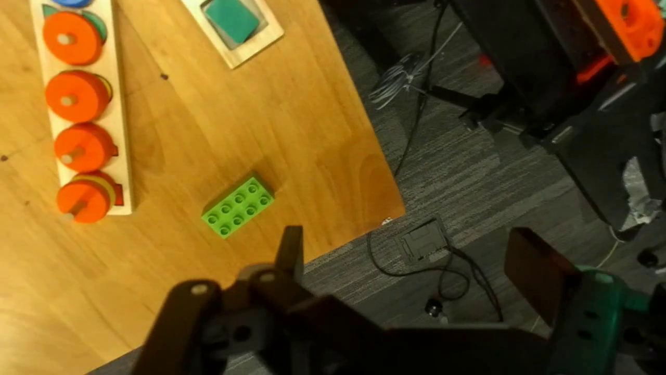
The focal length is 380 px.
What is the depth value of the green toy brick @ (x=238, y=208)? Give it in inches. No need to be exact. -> ~14 inches
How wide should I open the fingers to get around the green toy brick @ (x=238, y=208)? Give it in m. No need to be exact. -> ~0.03 meters
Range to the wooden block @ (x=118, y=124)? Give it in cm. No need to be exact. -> ~32 centimeters
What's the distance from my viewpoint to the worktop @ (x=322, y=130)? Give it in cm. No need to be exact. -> ~36 centimeters
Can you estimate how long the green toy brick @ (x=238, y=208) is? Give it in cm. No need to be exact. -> ~7 centimeters
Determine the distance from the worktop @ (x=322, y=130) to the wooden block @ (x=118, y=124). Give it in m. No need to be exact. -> ~0.17 meters
